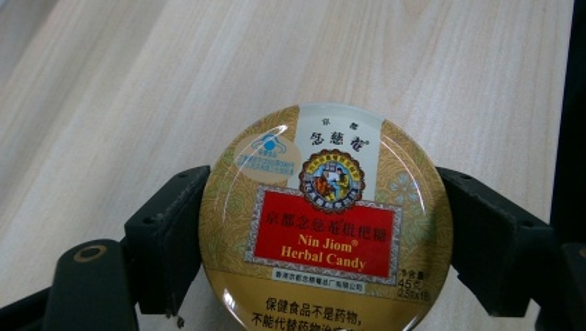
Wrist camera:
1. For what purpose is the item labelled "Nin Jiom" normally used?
Holding herbal candy
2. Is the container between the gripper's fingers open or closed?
The container is closed.
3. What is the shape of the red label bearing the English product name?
The red label is rectangular.
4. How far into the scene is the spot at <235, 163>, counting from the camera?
8.0 cm
